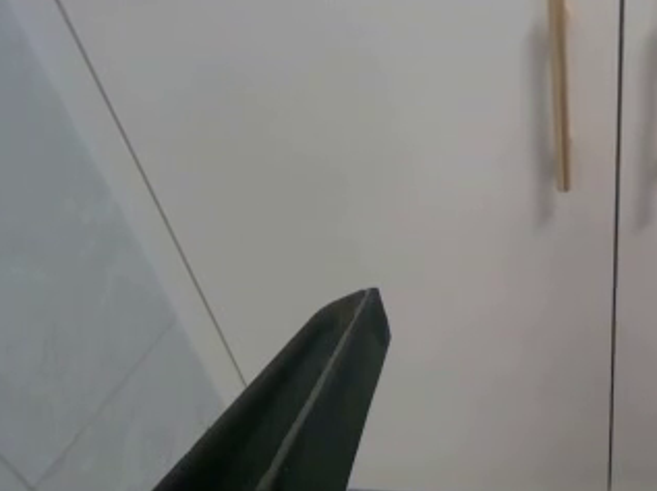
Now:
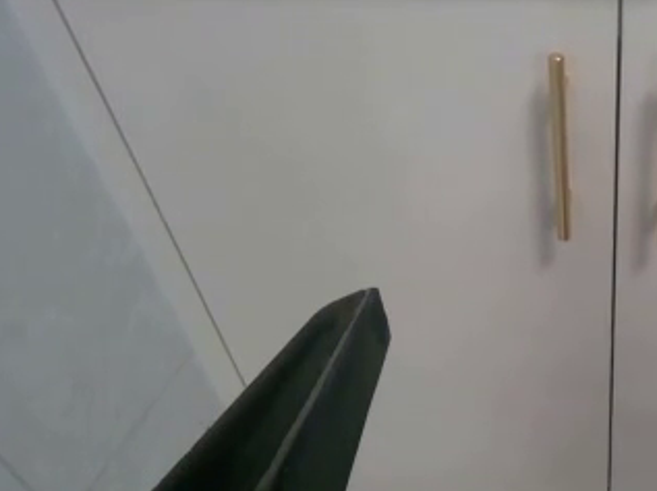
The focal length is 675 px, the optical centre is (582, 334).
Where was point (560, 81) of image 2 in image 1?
[560, 14]
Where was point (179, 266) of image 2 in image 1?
[160, 224]
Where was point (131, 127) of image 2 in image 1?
[106, 70]
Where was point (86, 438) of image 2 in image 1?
[60, 403]
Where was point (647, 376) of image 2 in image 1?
[650, 343]
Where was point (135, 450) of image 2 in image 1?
[114, 419]
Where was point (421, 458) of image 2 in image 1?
[415, 434]
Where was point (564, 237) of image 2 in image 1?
[564, 187]
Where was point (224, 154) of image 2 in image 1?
[205, 99]
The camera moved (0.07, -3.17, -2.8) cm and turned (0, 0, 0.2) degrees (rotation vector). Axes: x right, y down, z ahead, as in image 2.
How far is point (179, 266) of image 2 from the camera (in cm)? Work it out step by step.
In image 1: (160, 224)
Lens distortion: small
With the camera's turn undone = (160, 224) rotated by (0, 0, -0.2) degrees = (160, 225)
Disparity in y = 225 - 266 = -41 px
Pixels from centre = 225 - 334 = -109 px
Depth = (focal length · move down - pixels from centre · move ahead) / disparity = (675 · (-3.17) - (-109) · (-2.8)) / (-41) = (-2139.75 - 305.2) / (-41) = -2444.95 / (-41) = 59.6 cm
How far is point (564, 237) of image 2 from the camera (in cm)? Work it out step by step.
In image 1: (564, 187)
Lens distortion: small
With the camera's turn undone = (564, 187) rotated by (0, 0, -0.2) degrees = (563, 187)
Disparity in y = 187 - 237 = -50 px
Pixels from centre = 187 - 334 = -147 px
Depth = (focal length · move down - pixels from centre · move ahead) / disparity = (675 · (-3.17) - (-147) · (-2.8)) / (-50) = (-2139.75 - 411.6) / (-50) = -2551.35 / (-50) = 51.0 cm
